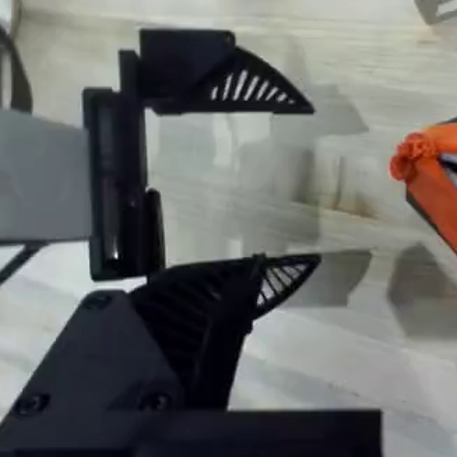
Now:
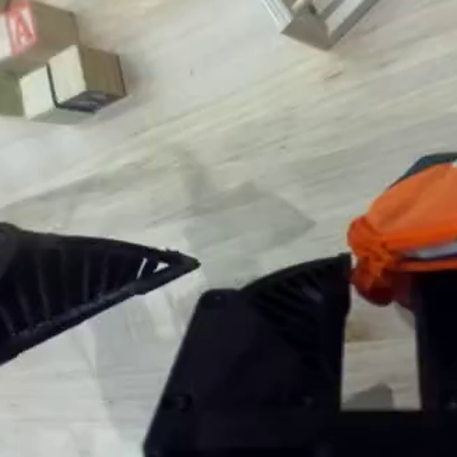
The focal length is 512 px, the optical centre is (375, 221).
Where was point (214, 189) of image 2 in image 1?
[307, 79]
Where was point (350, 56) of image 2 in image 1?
[442, 35]
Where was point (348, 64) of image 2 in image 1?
[439, 40]
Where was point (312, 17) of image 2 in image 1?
[432, 0]
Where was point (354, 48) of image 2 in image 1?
[447, 31]
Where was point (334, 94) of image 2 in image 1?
[420, 53]
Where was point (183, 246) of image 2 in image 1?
hidden
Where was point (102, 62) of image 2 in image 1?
out of view
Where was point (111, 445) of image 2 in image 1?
hidden
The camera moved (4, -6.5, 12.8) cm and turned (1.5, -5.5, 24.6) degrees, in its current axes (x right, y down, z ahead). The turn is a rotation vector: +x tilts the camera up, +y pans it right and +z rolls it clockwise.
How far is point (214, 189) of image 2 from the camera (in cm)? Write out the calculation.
Same point in image 1: (307, 79)
Lens distortion: small
With the camera's turn undone = (307, 79) rotated by (-1.5, 5.5, -24.6) degrees = (306, 125)
Shift in x = 306 - 214 = 92 px
Pixels from centre = 306 - 375 = -69 px
Depth = (focal length * move right - pixels from centre * move ahead) / shift = (512 * 4 - (-69) * 12.8) / 92 = (2048 - (-883.2)) / 92 = 2931.2 / 92 = 31.9 cm
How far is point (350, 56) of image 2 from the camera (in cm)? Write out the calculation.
Same point in image 1: (442, 35)
Lens distortion: small
With the camera's turn undone = (442, 35) rotated by (-1.5, 5.5, -24.6) degrees = (409, 27)
Shift in x = 409 - 350 = 59 px
Pixels from centre = 409 - 375 = 34 px
Depth = (focal length * move right - pixels from centre * move ahead) / shift = (512 * 4 - 34 * 12.8) / 59 = (2048 - 435.2) / 59 = 1612.8 / 59 = 27.3 cm
